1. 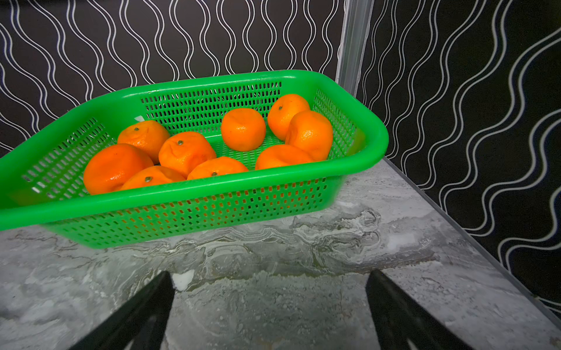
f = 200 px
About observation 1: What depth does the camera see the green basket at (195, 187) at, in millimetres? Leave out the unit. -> 150
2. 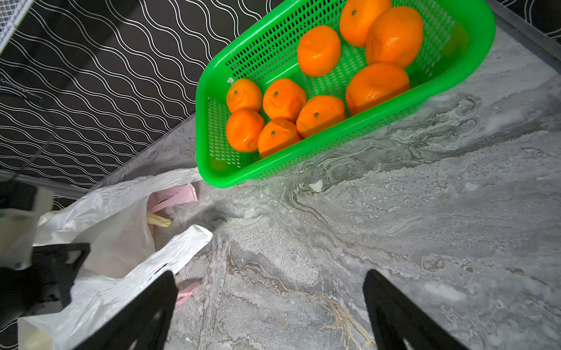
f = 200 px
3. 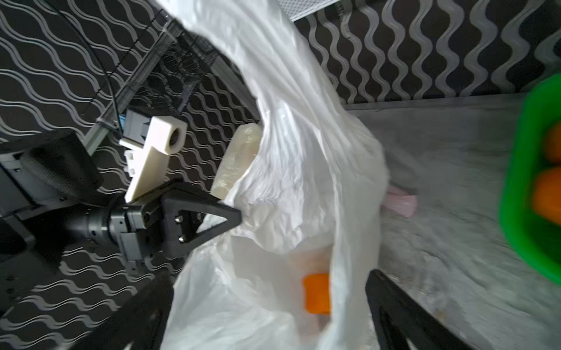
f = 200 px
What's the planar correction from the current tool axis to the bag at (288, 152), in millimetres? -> right 15, up 18
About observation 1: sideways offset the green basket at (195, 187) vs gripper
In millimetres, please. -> left 60
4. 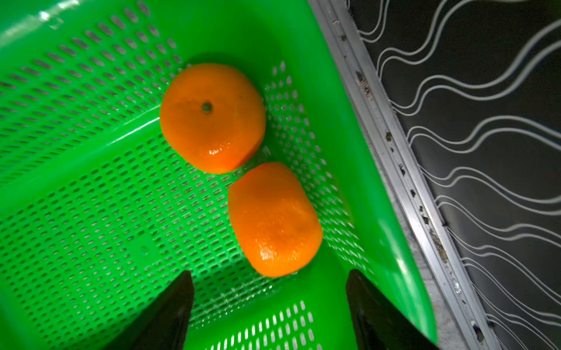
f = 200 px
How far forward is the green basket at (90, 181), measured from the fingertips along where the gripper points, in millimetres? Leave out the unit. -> 92
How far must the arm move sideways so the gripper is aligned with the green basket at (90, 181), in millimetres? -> left 166
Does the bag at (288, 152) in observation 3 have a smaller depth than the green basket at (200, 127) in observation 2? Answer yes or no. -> Yes
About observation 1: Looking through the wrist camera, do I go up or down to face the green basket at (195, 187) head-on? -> up
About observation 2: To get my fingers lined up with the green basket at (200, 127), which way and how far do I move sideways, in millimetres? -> left 128
